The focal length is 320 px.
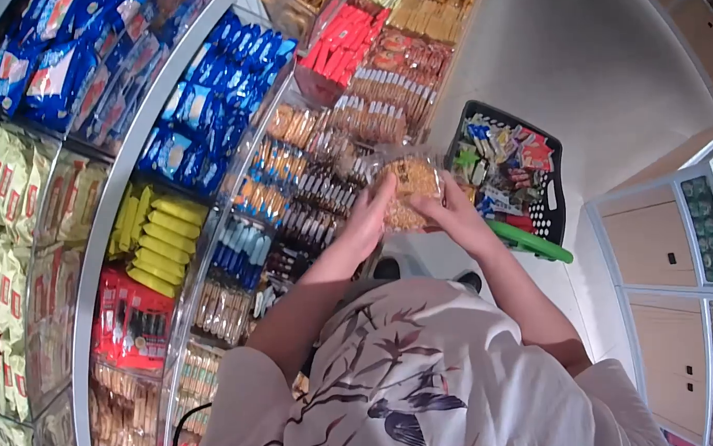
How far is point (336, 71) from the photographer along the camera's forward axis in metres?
0.720

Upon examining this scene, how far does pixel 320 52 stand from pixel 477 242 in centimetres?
61.2

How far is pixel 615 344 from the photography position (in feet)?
4.243

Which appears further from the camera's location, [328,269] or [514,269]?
[328,269]

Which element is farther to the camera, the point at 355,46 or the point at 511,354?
the point at 355,46

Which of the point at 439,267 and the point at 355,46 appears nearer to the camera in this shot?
the point at 355,46

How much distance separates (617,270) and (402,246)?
122.1 centimetres

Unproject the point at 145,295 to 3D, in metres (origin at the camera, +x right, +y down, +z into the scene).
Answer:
(-0.326, 0.101, 0.403)

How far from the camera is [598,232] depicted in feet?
4.297

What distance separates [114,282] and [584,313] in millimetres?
1923

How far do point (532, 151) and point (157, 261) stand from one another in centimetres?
106.9

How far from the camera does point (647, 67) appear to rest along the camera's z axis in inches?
48.89

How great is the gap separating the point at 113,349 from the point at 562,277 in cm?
182.0

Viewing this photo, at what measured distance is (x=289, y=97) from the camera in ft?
2.467

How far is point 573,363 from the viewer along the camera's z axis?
1.017ft

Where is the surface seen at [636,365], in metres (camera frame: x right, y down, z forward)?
(1.740, 0.861, 1.260)

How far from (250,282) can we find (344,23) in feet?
2.272

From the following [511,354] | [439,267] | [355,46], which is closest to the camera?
[511,354]

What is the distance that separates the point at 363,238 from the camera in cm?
44.5

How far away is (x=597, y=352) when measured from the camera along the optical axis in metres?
1.331

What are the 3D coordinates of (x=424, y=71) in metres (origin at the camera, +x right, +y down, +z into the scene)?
(0.203, -0.484, 0.918)

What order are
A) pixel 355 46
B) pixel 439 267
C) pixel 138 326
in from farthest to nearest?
pixel 439 267 > pixel 355 46 > pixel 138 326

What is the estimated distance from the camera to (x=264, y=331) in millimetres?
423
